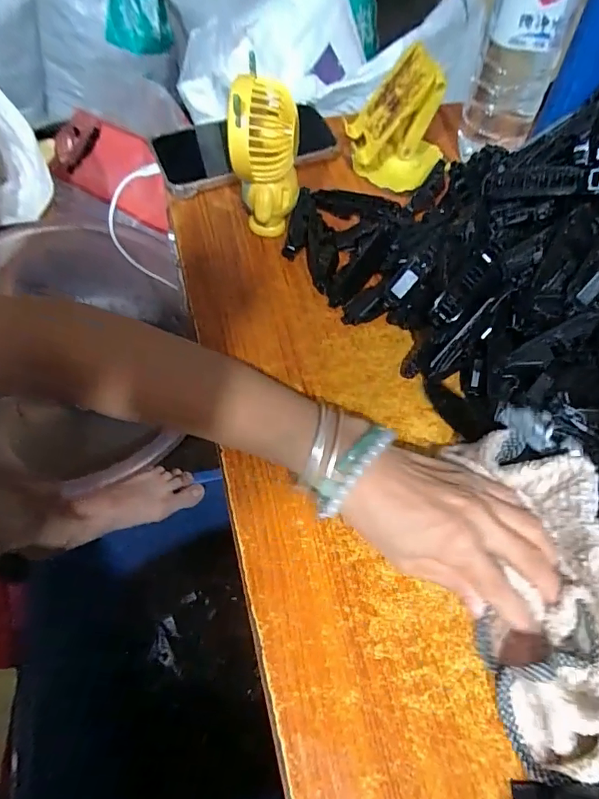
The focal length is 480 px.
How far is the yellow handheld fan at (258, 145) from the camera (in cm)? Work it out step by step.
Opposite edges: (254, 55), (254, 233)
True size ~ 13.9 cm
Size in pixels = 233 - 55 = 178 px
Distance = focal length * true size / size in pixels = 480 * 13.9 / 178 = 37.5 cm
